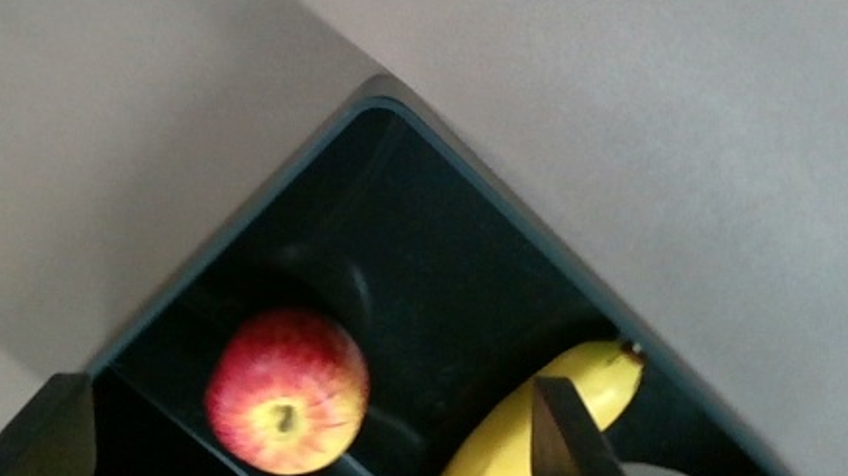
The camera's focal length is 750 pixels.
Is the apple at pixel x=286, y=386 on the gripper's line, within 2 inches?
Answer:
no
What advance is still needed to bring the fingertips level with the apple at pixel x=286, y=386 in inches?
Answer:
about 6.2 inches
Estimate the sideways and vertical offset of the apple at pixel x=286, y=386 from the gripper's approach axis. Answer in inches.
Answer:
0.9 inches to the left, 2.4 inches down
